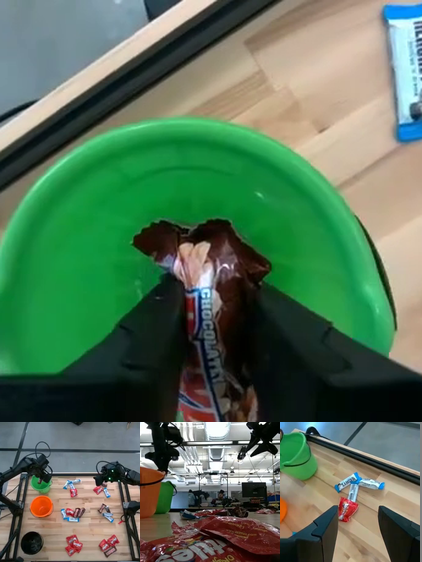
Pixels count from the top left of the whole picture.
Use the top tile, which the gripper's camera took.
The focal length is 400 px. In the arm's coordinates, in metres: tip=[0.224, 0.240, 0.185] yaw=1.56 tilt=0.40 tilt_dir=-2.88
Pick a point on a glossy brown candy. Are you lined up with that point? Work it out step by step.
Glossy brown candy: at (203, 287)
Going straight down, the gripper lands at: (213, 293)
Error right in the picture ~ -0.002 m
Error up in the picture ~ 0.004 m
Picture right, in the arm's axes = (cos(yaw), sin(yaw)) = (cos(1.56), sin(1.56)) = (0.011, 1.000)
Picture up, in the arm's axes = (-sin(yaw), cos(yaw)) = (-1.000, 0.011)
Move = error right * picture right + error up * picture up = -0.002 * (0.011, 1.000) + 0.004 * (-1.000, 0.011) = (-0.004, -0.002) m
New position = tip + move = (0.224, 0.240) + (-0.004, -0.002) = (0.220, 0.238) m
Length of the move = sqrt((-0.004)**2 + (-0.002)**2) = 0.004 m
Lined up (within 0.02 m)? 0.004 < 0.02, so yes
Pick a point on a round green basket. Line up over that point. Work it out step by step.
Round green basket: at (76, 233)
Going straight down, the gripper lands at: (213, 293)
Error right in the picture ~ -0.075 m
Error up in the picture ~ 0.017 m
Picture right, in the arm's axes = (cos(yaw), sin(yaw)) = (cos(1.56), sin(1.56)) = (0.011, 1.000)
Picture up, in the arm's axes = (-sin(yaw), cos(yaw)) = (-1.000, 0.011)
Move = error right * picture right + error up * picture up = -0.075 * (0.011, 1.000) + 0.017 * (-1.000, 0.011) = (-0.018, -0.075) m
New position = tip + move = (0.224, 0.240) + (-0.018, -0.075) = (0.206, 0.165) m
Length of the move = sqrt((-0.018)**2 + (-0.075)**2) = 0.077 m
Already lined up (within 0.02 m)? 0.077 >= 0.02, so no
